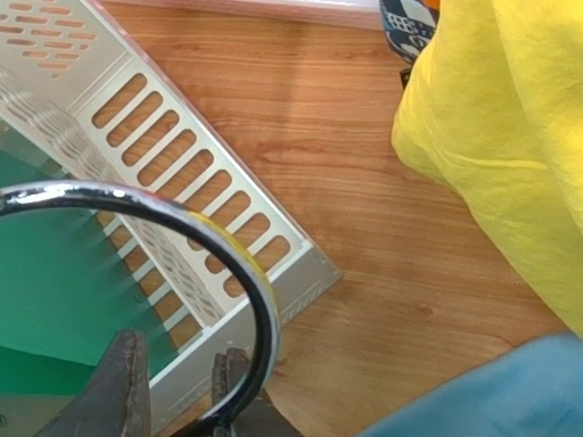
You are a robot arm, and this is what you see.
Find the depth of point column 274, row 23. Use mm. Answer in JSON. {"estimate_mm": 590}
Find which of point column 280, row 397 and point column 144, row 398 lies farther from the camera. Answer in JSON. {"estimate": "point column 280, row 397"}
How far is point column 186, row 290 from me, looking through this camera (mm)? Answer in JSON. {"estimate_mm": 523}
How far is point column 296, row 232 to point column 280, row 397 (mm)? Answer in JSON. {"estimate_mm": 133}
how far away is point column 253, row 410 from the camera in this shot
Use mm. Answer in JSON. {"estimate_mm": 103}
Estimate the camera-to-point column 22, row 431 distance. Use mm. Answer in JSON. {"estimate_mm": 446}
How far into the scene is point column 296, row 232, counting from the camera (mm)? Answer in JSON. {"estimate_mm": 450}
